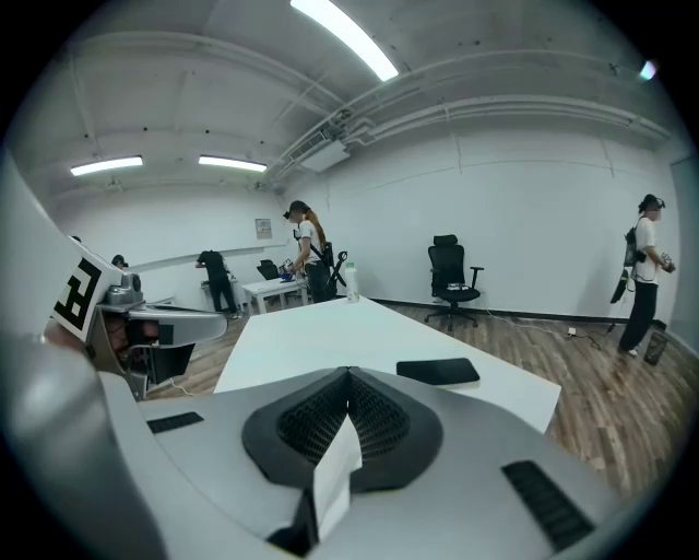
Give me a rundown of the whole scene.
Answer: It's a wide fisheye view from a gripper in a white-walled room with a wood-look floor and strip lights on the ceiling. A white table is right in front, with more furniture further back. Several people are standing around the room, and at least two of them are wearing headgear and backpack-style gear.
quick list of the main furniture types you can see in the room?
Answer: tables and office chairs
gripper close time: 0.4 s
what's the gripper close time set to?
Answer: 0.4 s
Along the viewing direction, how far away is the flat black phone near [437, 371] in m?
Answer: About 0.29m
distance from camera to the spot at [315, 162] in m?
Answer: About 2.73m
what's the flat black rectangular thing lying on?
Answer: the white table
Calculate the distance from the spot at [470, 308] to the flat black phone near [437, 371]. Answer in m.
Answer: About 2.53m
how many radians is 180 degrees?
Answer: pi, about 3.14 rad
